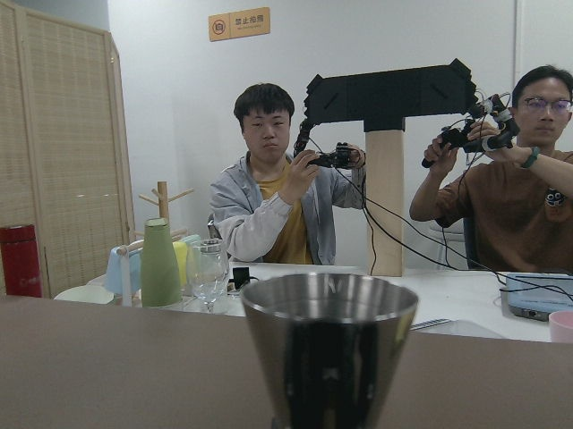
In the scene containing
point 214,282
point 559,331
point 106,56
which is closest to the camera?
point 559,331

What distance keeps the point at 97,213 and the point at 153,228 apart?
1.29 metres

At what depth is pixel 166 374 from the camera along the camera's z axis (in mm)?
459

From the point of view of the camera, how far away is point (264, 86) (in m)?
1.29

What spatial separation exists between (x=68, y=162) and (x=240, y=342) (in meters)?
1.51

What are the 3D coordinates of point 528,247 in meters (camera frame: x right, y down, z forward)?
(0.773, 0.097, 1.331)

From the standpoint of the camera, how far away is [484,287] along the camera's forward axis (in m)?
1.01

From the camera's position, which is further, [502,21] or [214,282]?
[502,21]

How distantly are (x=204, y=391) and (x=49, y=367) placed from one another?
0.20 metres

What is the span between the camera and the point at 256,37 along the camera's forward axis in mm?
2426

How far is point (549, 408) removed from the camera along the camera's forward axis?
367mm

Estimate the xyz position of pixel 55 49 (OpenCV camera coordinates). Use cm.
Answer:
(-92.8, -67.1, 165.9)

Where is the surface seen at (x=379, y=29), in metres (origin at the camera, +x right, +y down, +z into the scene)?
(0.492, -1.002, 2.225)

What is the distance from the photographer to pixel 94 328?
0.60 metres

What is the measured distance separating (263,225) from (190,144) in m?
1.60

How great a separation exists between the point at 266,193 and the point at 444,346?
964 mm

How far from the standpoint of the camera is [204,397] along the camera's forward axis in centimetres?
41.2

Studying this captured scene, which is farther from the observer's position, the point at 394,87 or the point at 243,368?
the point at 394,87

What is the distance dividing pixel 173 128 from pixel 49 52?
1053 millimetres

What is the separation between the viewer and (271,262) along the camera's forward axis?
137.7cm

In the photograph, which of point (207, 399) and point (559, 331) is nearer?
point (207, 399)

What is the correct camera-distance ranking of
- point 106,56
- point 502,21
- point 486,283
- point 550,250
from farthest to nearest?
point 502,21
point 106,56
point 550,250
point 486,283

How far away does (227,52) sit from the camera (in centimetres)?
248.9
